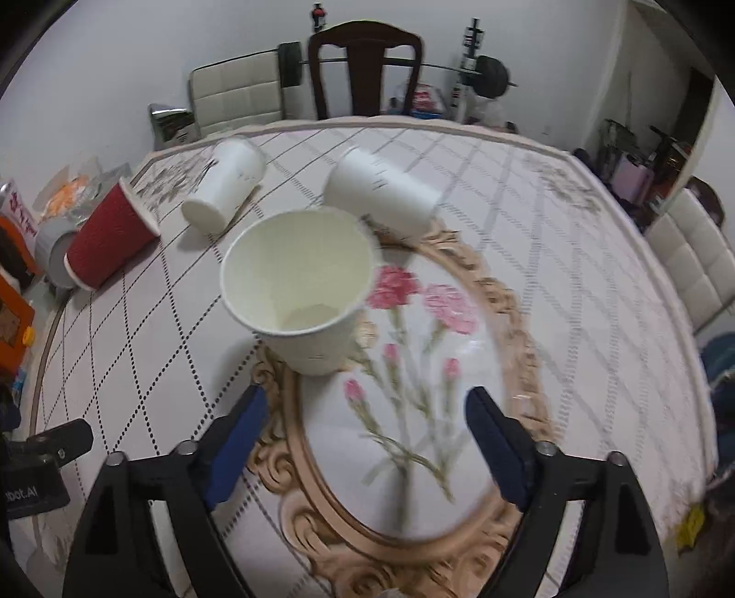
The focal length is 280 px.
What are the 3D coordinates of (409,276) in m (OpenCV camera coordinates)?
(0.037, -0.029, 0.228)

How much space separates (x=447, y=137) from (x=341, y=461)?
46.6cm

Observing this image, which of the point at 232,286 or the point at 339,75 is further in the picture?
the point at 339,75

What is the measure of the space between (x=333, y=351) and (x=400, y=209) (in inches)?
4.90

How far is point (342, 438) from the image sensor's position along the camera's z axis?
16.2 cm

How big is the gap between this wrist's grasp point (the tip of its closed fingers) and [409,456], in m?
0.064

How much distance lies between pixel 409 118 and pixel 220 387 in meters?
0.493

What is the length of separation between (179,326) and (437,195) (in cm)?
23.5

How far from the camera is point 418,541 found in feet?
0.415

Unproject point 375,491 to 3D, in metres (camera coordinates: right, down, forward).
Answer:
(0.006, 0.107, 0.144)

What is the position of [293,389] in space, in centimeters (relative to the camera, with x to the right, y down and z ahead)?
(-4.7, 5.1, 17.7)

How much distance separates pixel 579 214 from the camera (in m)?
0.307

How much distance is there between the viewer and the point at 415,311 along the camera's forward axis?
8.29 inches

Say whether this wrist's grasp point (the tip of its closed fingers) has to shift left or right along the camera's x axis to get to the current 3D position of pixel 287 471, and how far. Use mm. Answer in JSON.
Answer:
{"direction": "left", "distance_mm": 49}

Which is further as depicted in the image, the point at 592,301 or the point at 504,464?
the point at 592,301

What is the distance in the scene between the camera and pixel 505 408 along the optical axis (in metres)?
0.172

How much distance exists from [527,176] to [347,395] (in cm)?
40.2

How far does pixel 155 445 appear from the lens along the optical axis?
0.146 meters

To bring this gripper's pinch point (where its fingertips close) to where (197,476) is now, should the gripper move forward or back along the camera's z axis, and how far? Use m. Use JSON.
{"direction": "back", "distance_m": 0.070}

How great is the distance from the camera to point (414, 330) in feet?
0.663

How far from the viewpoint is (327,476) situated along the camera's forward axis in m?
0.148

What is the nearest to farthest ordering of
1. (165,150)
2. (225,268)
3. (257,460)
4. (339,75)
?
(225,268), (257,460), (165,150), (339,75)

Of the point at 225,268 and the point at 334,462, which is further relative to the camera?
the point at 334,462

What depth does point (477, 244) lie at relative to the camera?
0.828 ft

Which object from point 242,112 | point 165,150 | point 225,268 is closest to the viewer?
point 225,268

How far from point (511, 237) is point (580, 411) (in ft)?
0.607

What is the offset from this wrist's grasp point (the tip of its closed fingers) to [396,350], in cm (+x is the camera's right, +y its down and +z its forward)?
(2.1, -1.0, 6.5)
